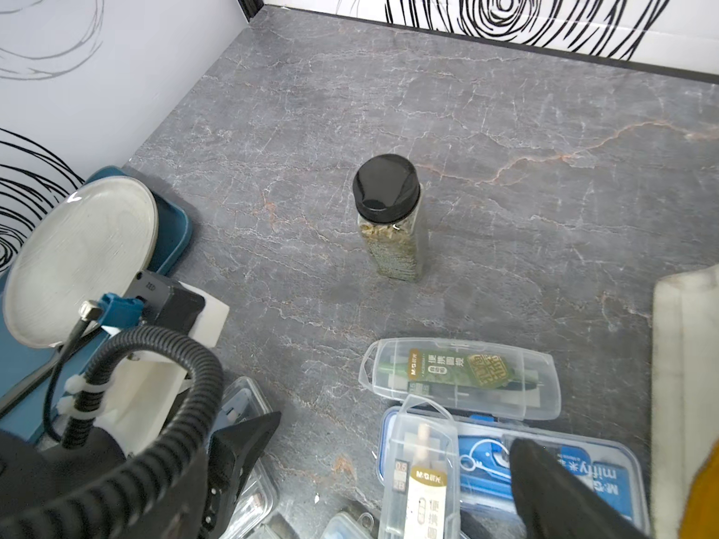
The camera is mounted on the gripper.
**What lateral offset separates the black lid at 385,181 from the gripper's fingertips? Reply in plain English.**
The lateral move that lines the hand up with the black lid at 385,181 is 1.5 cm right.

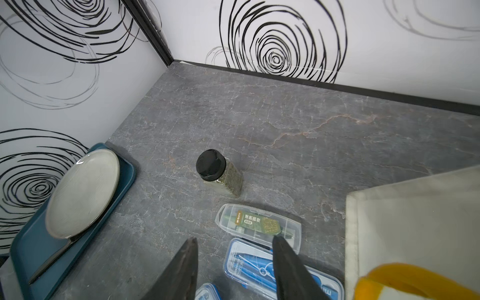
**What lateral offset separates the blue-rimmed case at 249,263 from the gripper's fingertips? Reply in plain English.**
The lateral move that lines the hand up with the blue-rimmed case at 249,263 is 1.9 cm right.

